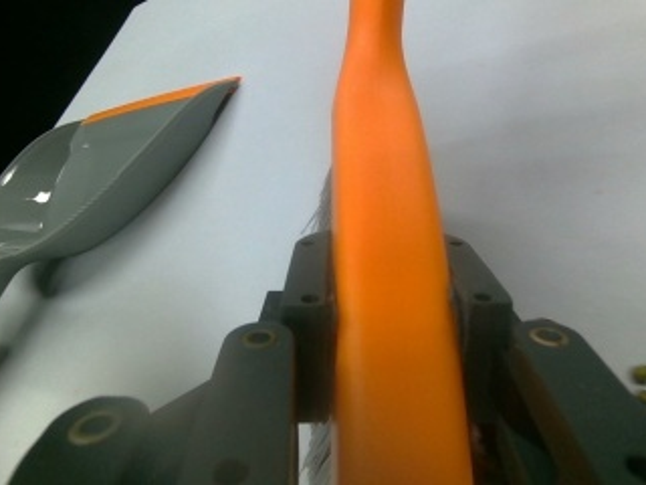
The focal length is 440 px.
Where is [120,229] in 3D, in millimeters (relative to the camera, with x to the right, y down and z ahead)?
(-117, -8, 259)

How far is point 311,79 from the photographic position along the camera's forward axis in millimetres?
232

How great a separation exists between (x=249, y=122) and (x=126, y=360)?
13.6 cm

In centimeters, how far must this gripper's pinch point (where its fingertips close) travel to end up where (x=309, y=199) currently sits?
8.1

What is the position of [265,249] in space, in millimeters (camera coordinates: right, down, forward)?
(-24, 3, 185)

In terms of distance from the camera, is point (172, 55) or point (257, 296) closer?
point (257, 296)

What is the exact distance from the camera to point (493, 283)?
0.08 m

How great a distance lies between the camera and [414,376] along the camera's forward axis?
0.234 feet

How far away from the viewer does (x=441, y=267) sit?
0.08 m

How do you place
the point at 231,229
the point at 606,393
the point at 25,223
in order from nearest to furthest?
the point at 606,393 → the point at 231,229 → the point at 25,223

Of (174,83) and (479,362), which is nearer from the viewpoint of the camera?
(479,362)

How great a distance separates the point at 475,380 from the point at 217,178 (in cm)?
18.5

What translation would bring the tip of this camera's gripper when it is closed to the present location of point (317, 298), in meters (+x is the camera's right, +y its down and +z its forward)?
(-0.014, 0.004, -0.034)

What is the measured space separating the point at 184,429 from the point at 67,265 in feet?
0.82

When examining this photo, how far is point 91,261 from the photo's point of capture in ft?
0.85

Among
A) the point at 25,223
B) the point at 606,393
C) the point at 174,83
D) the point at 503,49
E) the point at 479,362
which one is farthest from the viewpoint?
the point at 174,83

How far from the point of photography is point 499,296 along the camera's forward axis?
0.07 m

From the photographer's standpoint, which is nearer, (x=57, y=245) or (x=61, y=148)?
(x=57, y=245)

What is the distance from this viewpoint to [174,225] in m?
0.23

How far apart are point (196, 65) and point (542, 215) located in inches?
10.81

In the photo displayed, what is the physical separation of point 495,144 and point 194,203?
0.15 m

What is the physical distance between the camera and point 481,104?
162mm

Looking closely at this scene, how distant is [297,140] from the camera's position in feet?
0.69

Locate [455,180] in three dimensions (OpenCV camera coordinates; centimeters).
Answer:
(4.6, -2.2, 15.2)

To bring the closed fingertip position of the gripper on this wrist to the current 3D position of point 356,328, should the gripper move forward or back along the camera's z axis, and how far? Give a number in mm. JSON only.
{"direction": "back", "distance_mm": 35}

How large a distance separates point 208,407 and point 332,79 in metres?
0.20

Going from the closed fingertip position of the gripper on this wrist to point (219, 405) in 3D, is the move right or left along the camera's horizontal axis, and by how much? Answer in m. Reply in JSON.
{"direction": "left", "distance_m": 0.027}
